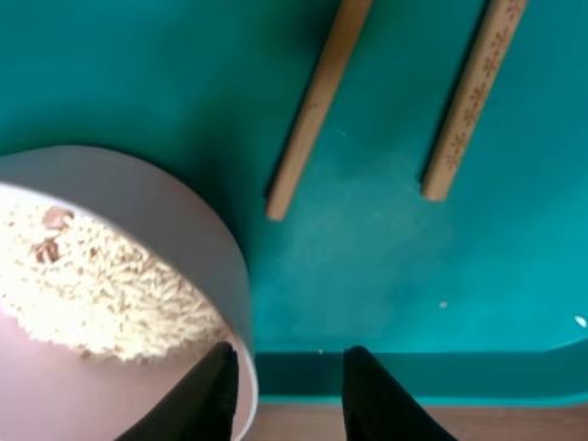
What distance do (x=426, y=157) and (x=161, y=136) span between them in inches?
3.13

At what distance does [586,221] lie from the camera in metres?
0.123

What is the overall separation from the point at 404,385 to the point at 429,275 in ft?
0.166

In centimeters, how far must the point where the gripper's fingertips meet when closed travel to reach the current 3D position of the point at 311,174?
5.6

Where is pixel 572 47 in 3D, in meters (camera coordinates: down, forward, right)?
(-0.043, 0.097, 0.069)

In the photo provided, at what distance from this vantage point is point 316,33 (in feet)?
0.332

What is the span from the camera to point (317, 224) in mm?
133

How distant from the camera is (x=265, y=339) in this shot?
0.167 meters

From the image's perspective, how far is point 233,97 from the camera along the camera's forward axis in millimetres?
112

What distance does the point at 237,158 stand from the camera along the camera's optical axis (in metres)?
0.122

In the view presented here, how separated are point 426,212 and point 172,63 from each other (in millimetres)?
88

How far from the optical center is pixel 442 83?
105 mm

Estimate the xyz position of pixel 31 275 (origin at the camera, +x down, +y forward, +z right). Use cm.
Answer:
(1.8, 13.1, -8.7)

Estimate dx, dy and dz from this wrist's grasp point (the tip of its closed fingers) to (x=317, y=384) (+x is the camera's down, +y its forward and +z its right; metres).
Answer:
(0.033, 0.069, 0.011)

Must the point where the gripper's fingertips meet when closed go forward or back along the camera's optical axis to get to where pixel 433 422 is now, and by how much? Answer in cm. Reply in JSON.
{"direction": "back", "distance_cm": 3.5}

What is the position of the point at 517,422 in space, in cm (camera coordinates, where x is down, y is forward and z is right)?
(9.5, 18.5, 10.5)

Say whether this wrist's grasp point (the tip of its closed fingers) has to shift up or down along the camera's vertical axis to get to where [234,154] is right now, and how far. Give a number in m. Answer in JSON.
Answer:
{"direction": "up", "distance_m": 0.054}

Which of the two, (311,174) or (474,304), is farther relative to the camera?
(474,304)

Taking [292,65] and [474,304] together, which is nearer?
[292,65]

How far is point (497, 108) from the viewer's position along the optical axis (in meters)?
0.107

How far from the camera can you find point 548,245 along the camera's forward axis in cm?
12.9

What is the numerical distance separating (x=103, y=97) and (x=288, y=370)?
124mm

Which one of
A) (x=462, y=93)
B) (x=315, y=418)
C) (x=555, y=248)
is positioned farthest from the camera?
(x=315, y=418)

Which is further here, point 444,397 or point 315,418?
point 315,418

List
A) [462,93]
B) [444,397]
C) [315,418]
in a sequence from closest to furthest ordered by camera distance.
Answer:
[462,93], [444,397], [315,418]

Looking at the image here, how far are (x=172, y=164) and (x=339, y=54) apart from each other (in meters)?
0.061

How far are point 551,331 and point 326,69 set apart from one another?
13.0 centimetres
